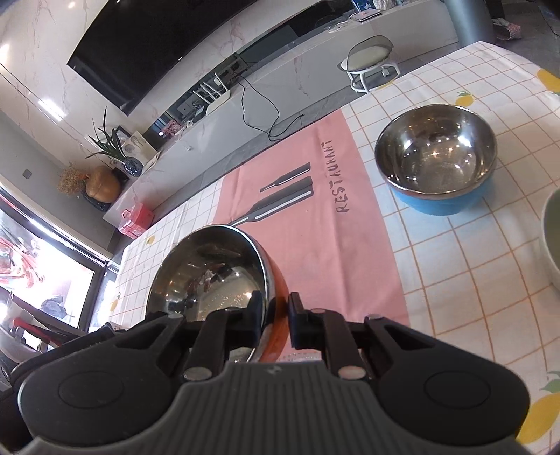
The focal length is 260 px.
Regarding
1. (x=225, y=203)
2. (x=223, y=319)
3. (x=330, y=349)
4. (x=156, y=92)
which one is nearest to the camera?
(x=330, y=349)

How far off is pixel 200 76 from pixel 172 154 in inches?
21.15

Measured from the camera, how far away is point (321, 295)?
264mm

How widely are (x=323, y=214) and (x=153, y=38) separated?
4.961 ft

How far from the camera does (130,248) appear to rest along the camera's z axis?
716 millimetres

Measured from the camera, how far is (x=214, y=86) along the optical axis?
1.378 metres

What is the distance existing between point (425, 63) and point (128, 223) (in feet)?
7.080

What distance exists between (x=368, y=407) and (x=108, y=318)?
0.744 metres

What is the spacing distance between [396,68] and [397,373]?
47.90 inches

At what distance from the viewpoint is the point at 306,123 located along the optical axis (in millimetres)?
1230

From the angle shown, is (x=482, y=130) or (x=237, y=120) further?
(x=237, y=120)

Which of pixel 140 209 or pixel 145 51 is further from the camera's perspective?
pixel 140 209

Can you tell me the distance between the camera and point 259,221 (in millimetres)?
390

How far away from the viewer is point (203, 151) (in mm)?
1557

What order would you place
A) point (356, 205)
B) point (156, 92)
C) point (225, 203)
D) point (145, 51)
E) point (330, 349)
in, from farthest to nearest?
point (156, 92) → point (145, 51) → point (225, 203) → point (356, 205) → point (330, 349)

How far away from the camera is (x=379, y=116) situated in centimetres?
35.1

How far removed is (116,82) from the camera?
4.040 ft

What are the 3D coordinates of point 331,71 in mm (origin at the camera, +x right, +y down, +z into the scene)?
(283, -839, 1129)

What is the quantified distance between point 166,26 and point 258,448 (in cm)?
164.9

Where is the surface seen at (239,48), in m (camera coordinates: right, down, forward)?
(-0.213, -1.088, 1.236)

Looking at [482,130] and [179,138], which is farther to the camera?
[179,138]

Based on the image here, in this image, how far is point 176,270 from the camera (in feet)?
0.610

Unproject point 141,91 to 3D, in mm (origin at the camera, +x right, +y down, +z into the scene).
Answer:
(-851, -913, 1315)
